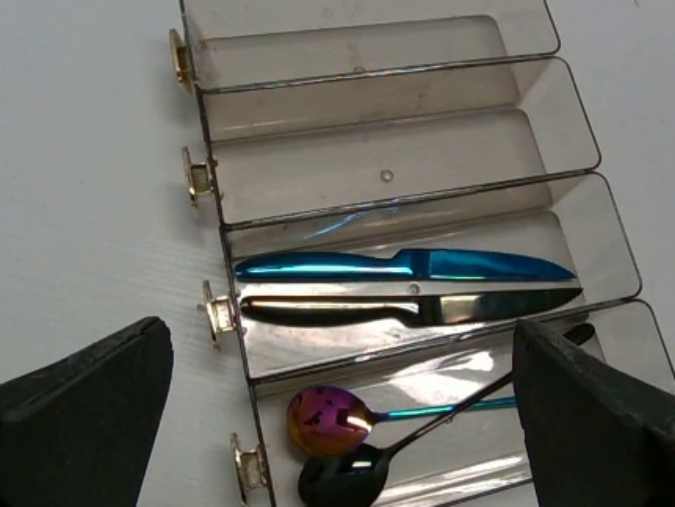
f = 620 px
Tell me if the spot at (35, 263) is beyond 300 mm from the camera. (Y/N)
Y
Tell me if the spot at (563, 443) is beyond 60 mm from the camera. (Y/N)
Y
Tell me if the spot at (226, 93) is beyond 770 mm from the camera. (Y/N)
N
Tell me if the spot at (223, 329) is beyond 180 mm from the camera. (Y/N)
Y
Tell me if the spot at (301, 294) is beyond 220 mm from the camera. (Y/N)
Y
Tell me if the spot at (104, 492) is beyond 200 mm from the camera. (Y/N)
N
